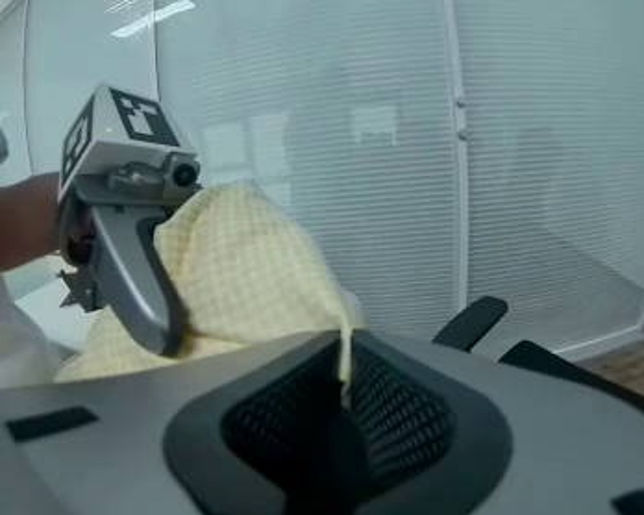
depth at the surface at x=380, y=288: 1.051 m
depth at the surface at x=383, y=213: 0.934 m
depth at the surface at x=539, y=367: 0.644 m
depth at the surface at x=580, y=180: 0.742 m
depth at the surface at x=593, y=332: 0.982 m
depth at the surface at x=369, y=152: 0.860 m
